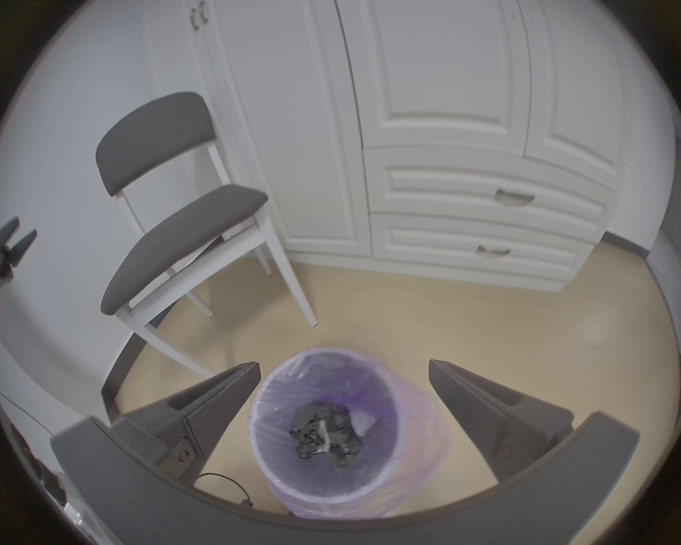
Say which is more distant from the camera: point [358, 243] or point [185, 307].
Point [185, 307]
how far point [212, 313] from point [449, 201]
97 centimetres
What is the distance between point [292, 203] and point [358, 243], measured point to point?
27 centimetres
